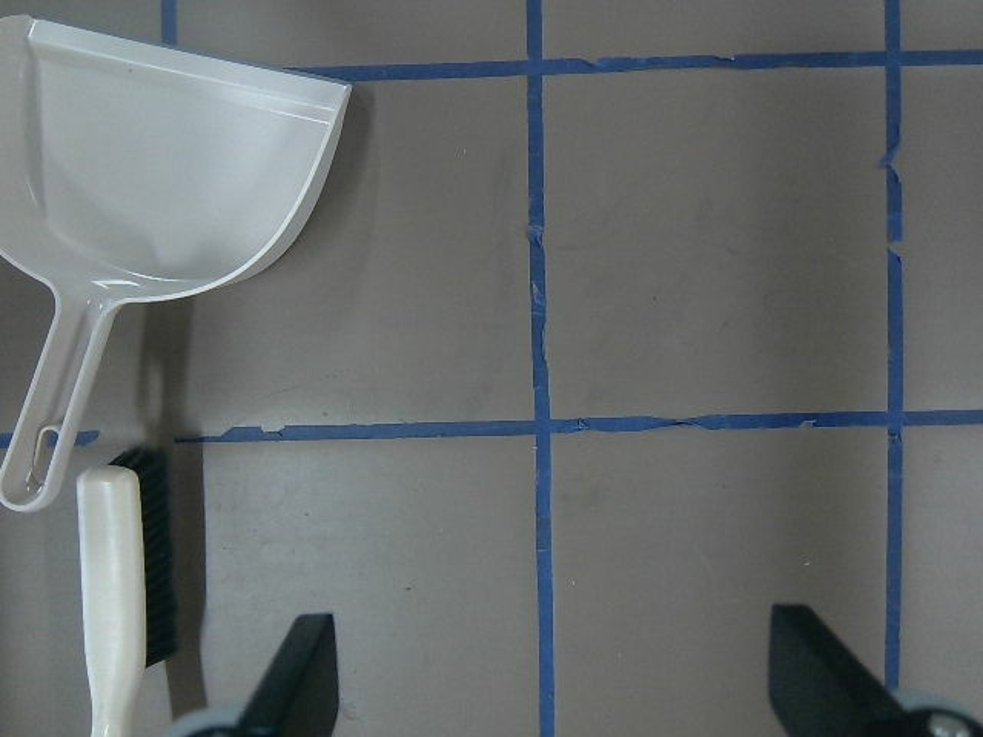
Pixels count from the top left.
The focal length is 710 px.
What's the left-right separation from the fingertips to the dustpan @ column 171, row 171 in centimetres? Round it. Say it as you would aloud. left by twenty-three centimetres
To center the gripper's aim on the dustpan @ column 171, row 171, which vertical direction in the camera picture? up
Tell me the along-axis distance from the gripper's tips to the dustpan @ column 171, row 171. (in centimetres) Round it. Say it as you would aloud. thirty-three centimetres
